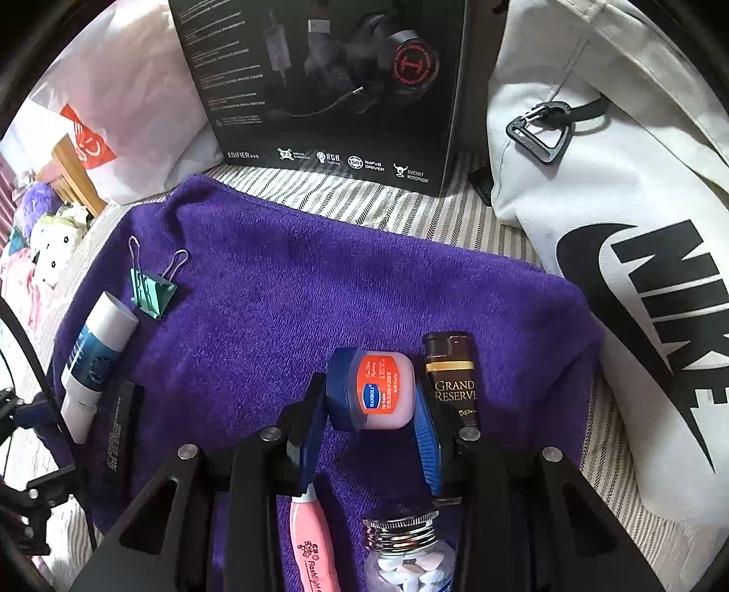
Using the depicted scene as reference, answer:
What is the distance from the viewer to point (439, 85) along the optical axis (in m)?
0.115

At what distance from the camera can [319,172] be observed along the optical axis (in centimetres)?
20.7

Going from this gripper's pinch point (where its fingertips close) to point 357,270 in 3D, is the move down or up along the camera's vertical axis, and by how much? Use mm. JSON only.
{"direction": "up", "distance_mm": 56}

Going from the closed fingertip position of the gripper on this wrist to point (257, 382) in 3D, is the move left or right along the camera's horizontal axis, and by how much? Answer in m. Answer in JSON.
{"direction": "left", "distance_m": 0.058}

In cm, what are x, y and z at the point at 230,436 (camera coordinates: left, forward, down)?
(6.9, 11.7, 6.3)

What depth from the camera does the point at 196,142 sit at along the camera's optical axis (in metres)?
0.196

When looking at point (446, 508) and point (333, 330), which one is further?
point (333, 330)

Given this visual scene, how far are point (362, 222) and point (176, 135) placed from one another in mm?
202

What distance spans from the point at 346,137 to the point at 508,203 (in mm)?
116

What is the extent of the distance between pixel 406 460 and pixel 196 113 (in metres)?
0.308

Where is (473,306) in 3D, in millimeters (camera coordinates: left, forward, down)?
(-48, 125, -2)

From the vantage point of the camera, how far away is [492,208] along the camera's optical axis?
0.186 meters

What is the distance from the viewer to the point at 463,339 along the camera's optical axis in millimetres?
125

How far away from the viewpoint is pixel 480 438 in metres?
0.073

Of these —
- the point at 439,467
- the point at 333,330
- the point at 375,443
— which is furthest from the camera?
the point at 333,330

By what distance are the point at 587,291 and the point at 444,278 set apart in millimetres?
71

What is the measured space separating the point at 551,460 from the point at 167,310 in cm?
21.2

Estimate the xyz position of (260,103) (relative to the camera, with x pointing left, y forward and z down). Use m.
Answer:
(0.082, 0.155, -0.154)

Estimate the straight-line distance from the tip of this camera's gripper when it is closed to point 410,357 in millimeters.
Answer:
23

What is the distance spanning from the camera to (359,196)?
19.3 centimetres

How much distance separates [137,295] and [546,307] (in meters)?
0.246

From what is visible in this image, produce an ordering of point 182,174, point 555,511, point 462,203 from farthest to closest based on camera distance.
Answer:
1. point 182,174
2. point 462,203
3. point 555,511

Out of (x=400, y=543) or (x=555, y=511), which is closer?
(x=555, y=511)

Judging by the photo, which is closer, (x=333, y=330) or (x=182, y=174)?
(x=333, y=330)

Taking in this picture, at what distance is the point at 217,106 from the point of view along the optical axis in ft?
0.530

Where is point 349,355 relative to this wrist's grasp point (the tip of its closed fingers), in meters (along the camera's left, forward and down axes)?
(0.010, -0.013, -0.017)

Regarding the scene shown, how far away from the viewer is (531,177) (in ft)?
0.390
